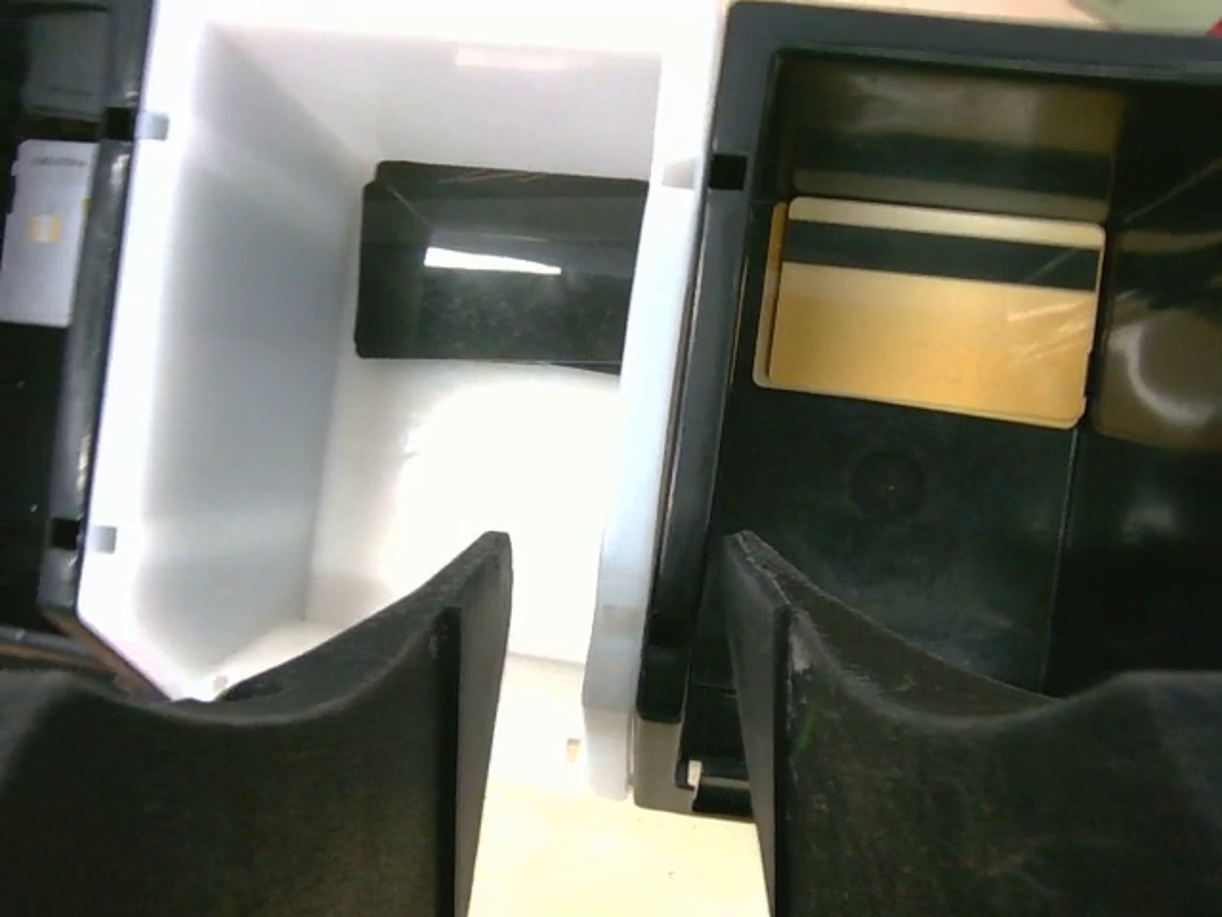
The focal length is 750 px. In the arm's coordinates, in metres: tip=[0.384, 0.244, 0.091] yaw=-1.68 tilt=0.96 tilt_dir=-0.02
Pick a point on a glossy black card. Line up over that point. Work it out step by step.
Glossy black card: pixel (501, 266)
Where the gripper would land: (618, 548)
Error right in the picture ~ -0.043 m
Error up in the picture ~ 0.080 m
Picture right, in the arm's axes = (cos(yaw), sin(yaw)) = (cos(-1.68), sin(-1.68)) = (-0.109, -0.994)
Picture up, in the arm's axes = (-sin(yaw), cos(yaw)) = (0.994, -0.109)
Move = error right * picture right + error up * picture up = -0.043 * (-0.109, -0.994) + 0.080 * (0.994, -0.109) = (0.084, 0.034) m
Goal = tip + move = (0.384, 0.244) + (0.084, 0.034) = (0.468, 0.278) m
Length of the move = sqrt(0.084**2 + 0.034**2) = 0.091 m
Lined up before moving (within 0.02 m)? 0.091 >= 0.02, so no
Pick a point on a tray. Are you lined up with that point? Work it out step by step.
Tray: pixel (230, 421)
Where the gripper would land: (618, 548)
Error right in the picture ~ -0.100 m
Error up in the picture ~ 0.030 m
Picture right, in the arm's axes = (cos(yaw), sin(yaw)) = (cos(-1.68), sin(-1.68)) = (-0.109, -0.994)
Picture up, in the arm's axes = (-sin(yaw), cos(yaw)) = (0.994, -0.109)
Move = error right * picture right + error up * picture up = -0.100 * (-0.109, -0.994) + 0.030 * (0.994, -0.109) = (0.041, 0.096) m
Goal = tip + move = (0.384, 0.244) + (0.041, 0.096) = (0.425, 0.340) m
Length of the move = sqrt(0.041**2 + 0.096**2) = 0.104 m
Lined up (within 0.02 m)? 0.104 >= 0.02, so no
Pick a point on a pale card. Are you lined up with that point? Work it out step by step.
Pale card: pixel (46, 230)
Where the gripper would land: (618, 548)
Error right in the picture ~ -0.191 m
Error up in the picture ~ 0.097 m
Picture right, in the arm's axes = (cos(yaw), sin(yaw)) = (cos(-1.68), sin(-1.68)) = (-0.109, -0.994)
Picture up, in the arm's axes = (-sin(yaw), cos(yaw)) = (0.994, -0.109)
Move = error right * picture right + error up * picture up = -0.191 * (-0.109, -0.994) + 0.097 * (0.994, -0.109) = (0.117, 0.179) m
Goal = tip + move = (0.384, 0.244) + (0.117, 0.179) = (0.501, 0.423) m
Length of the move = sqrt(0.117**2 + 0.179**2) = 0.214 m
Lined up (within 0.02 m)? 0.214 >= 0.02, so no
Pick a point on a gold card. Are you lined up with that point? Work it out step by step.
Gold card: pixel (930, 323)
Where the gripper would land: (618, 548)
Error right in the picture ~ 0.081 m
Error up in the picture ~ 0.060 m
Picture right, in the arm's axes = (cos(yaw), sin(yaw)) = (cos(-1.68), sin(-1.68)) = (-0.109, -0.994)
Picture up, in the arm's axes = (-sin(yaw), cos(yaw)) = (0.994, -0.109)
Move = error right * picture right + error up * picture up = 0.081 * (-0.109, -0.994) + 0.060 * (0.994, -0.109) = (0.051, -0.087) m
Goal = tip + move = (0.384, 0.244) + (0.051, -0.087) = (0.435, 0.157) m
Length of the move = sqrt(0.051**2 + (-0.087)**2) = 0.101 m
Lined up (within 0.02 m)? 0.101 >= 0.02, so no
